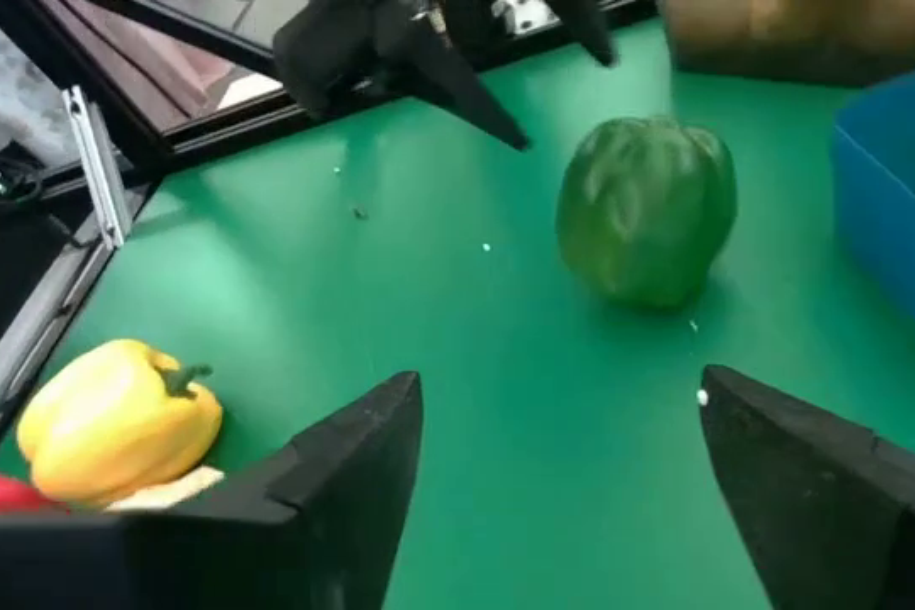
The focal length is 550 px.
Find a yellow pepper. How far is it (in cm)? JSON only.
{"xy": [121, 421], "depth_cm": 26.7}
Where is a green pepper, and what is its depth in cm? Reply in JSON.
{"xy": [648, 192], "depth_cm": 23.8}
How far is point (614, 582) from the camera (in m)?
0.206
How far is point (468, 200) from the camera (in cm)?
39.4
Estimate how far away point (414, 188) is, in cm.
42.7
